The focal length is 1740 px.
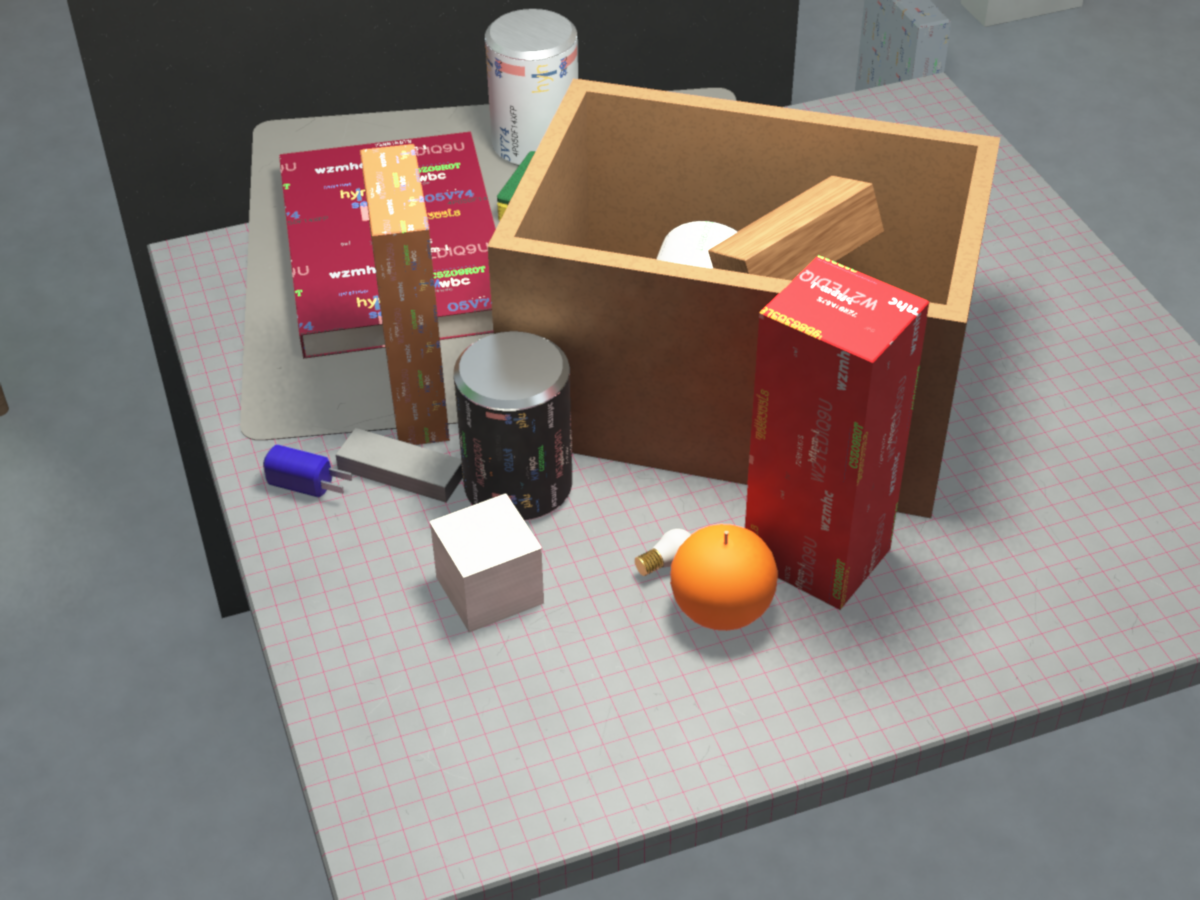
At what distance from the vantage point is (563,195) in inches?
47.60

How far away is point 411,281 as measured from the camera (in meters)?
1.110

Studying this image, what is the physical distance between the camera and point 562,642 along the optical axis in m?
1.084

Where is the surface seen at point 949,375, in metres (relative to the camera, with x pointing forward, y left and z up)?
(1.068, -0.215, 0.046)

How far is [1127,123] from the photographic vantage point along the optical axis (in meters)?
2.908

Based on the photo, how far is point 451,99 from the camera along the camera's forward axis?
5.793ft

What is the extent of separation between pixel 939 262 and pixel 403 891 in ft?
1.930

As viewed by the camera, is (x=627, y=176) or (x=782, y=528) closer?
(x=782, y=528)

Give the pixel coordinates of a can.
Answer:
(515, 422)

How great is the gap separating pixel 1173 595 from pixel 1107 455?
128 millimetres

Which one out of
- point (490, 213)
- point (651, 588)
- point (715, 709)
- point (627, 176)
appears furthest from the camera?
point (490, 213)

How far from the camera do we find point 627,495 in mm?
1175

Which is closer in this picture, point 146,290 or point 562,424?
point 562,424

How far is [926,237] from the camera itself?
122.9 cm

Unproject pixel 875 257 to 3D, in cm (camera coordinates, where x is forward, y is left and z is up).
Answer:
(125.3, -19.9, 13.9)

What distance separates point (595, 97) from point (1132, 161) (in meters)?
1.842

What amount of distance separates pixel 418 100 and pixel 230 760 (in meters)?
0.790

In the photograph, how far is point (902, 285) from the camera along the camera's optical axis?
1.264 metres
